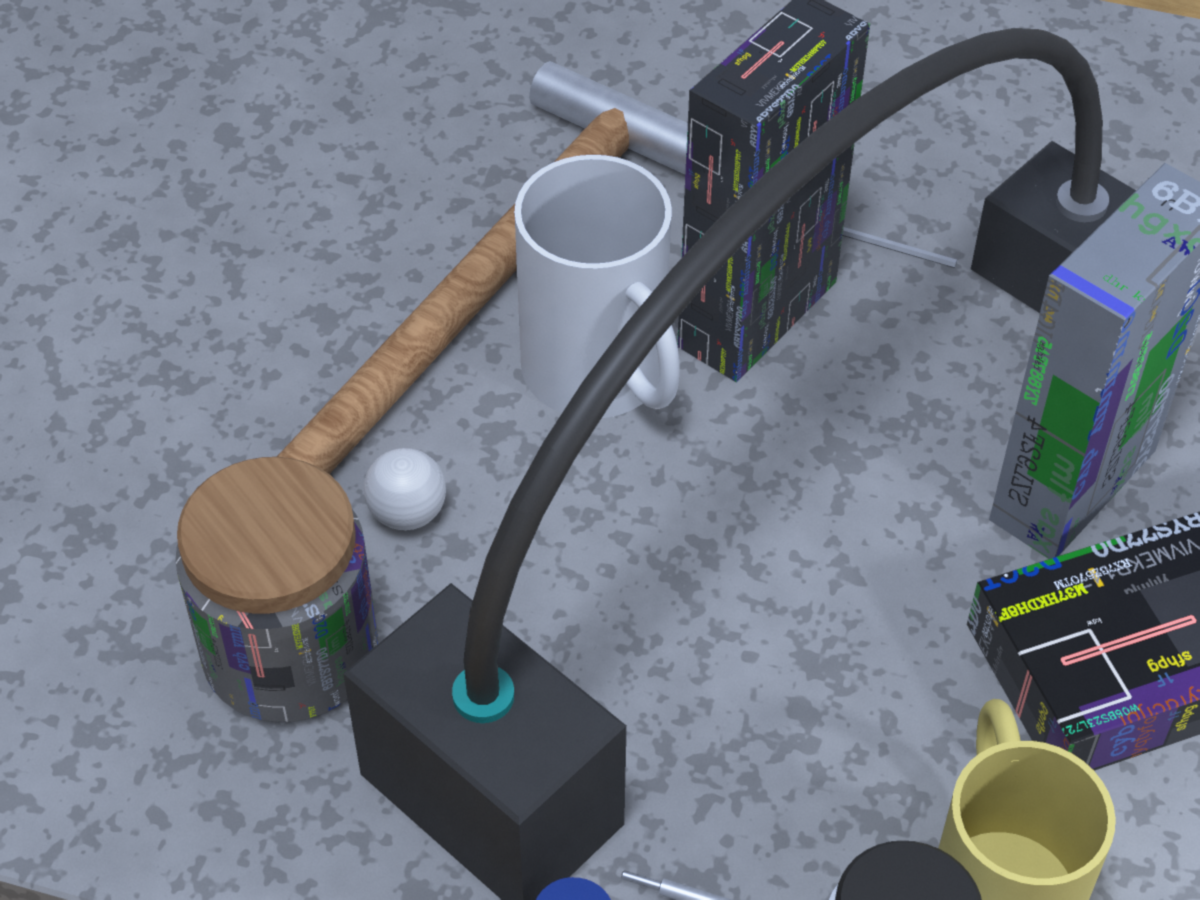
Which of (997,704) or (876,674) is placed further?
(876,674)

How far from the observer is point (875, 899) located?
83.1 cm

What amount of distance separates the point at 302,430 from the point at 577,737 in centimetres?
26.3

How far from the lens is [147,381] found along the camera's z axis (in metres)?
1.12

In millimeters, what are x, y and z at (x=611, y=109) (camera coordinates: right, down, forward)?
(6, -190, 1206)

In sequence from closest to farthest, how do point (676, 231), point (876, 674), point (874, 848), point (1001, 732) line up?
point (874, 848) → point (1001, 732) → point (876, 674) → point (676, 231)

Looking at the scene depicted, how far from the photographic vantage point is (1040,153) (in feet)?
3.74

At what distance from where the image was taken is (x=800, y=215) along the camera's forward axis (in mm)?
1070

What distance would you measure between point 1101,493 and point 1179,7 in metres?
1.76

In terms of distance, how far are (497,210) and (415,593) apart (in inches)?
10.07

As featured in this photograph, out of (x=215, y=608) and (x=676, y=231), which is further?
(x=676, y=231)

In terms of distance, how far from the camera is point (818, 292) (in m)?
1.15

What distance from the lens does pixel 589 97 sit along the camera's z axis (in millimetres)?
1212

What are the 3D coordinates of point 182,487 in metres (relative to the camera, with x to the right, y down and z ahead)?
(-0.207, 0.019, 1.076)

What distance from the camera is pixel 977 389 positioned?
111.6cm

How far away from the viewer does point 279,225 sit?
1185mm

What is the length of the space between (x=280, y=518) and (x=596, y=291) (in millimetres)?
194
